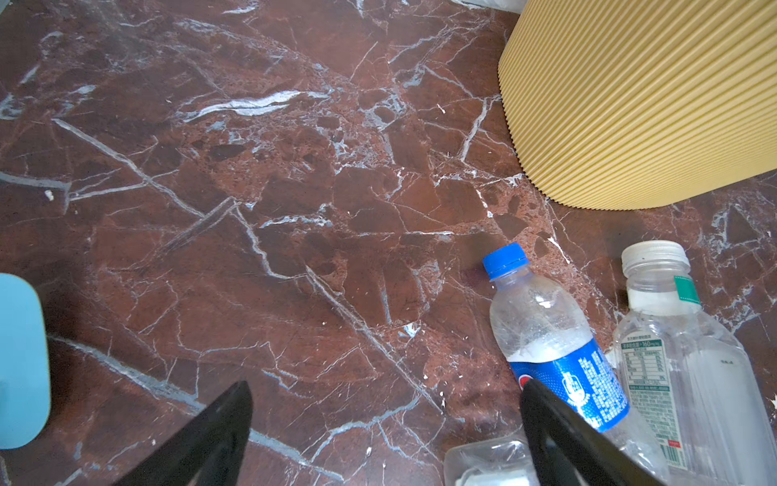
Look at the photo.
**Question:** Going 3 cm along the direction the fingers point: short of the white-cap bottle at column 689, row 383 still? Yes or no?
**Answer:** Yes

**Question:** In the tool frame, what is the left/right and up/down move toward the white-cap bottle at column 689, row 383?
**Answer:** Right: 19.3 cm; down: 6.5 cm

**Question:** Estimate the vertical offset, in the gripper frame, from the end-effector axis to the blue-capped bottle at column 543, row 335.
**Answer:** Down: 3.8 cm

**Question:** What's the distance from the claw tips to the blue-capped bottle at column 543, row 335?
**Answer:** 12.6 cm

